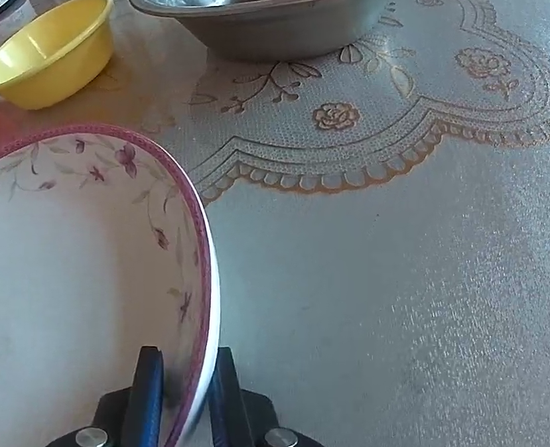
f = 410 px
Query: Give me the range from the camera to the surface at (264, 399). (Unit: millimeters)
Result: 91 mm
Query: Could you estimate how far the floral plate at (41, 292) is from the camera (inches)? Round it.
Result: 6 in
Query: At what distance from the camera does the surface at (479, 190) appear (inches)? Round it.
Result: 6 in
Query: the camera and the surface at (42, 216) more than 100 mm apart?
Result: yes
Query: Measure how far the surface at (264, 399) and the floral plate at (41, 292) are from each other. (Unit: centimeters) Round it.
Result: 12 cm
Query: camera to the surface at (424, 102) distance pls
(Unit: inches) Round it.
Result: 7 in
